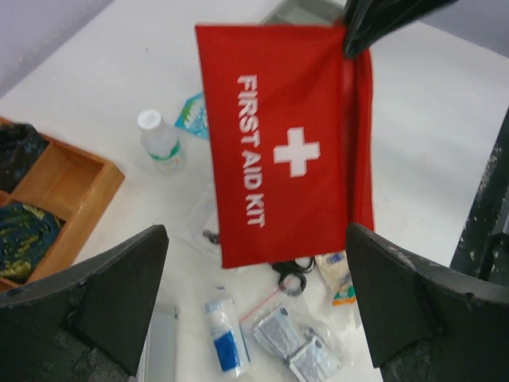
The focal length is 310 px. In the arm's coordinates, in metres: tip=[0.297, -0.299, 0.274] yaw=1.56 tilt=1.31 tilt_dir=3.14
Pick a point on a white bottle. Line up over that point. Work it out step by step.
White bottle: pixel (160, 139)
Going straight down, the gripper lands at: (261, 292)
Gap right in the image ~ -0.120 m
Gap up in the image ~ 0.168 m
Image right, in the arm's axes = (cos(yaw), sin(yaw)) = (cos(1.56), sin(1.56)) = (0.011, 1.000)
Image up, in the arm's axes = (-sin(yaw), cos(yaw)) = (-1.000, 0.011)
Move = gap right * image right + gap up * image up = -0.120 * (0.011, 1.000) + 0.168 * (-1.000, 0.011) = (-0.169, -0.118) m
Goal = tip + move = (0.297, -0.299) + (-0.169, -0.118) = (0.128, -0.417) m
Length of the move = sqrt((-0.169)**2 + (-0.118)**2) = 0.206 m
Lined up before moving (within 0.02 m)? 0.206 >= 0.02, so no
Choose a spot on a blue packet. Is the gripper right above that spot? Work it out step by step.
Blue packet: pixel (193, 121)
Going straight down, the gripper lands at: (261, 292)
Gap right in the image ~ -0.099 m
Gap up in the image ~ 0.242 m
Image right, in the arm's axes = (cos(yaw), sin(yaw)) = (cos(1.56), sin(1.56)) = (0.011, 1.000)
Image up, in the arm's axes = (-sin(yaw), cos(yaw)) = (-1.000, 0.011)
Move = gap right * image right + gap up * image up = -0.099 * (0.011, 1.000) + 0.242 * (-1.000, 0.011) = (-0.243, -0.096) m
Goal = tip + move = (0.297, -0.299) + (-0.243, -0.096) = (0.054, -0.395) m
Length of the move = sqrt((-0.243)**2 + (-0.096)**2) = 0.261 m
Lined up (within 0.02 m)? 0.261 >= 0.02, so no
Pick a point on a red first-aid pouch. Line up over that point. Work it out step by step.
Red first-aid pouch: pixel (289, 103)
Going straight down, the gripper lands at: (261, 292)
Gap right in the image ~ 0.025 m
Gap up in the image ~ 0.111 m
Image right, in the arm's axes = (cos(yaw), sin(yaw)) = (cos(1.56), sin(1.56)) = (0.011, 1.000)
Image up, in the arm's axes = (-sin(yaw), cos(yaw)) = (-1.000, 0.011)
Move = gap right * image right + gap up * image up = 0.025 * (0.011, 1.000) + 0.111 * (-1.000, 0.011) = (-0.111, 0.026) m
Goal = tip + move = (0.297, -0.299) + (-0.111, 0.026) = (0.186, -0.273) m
Length of the move = sqrt((-0.111)**2 + 0.026**2) = 0.114 m
Lined up before moving (within 0.02 m)? 0.114 >= 0.02, so no
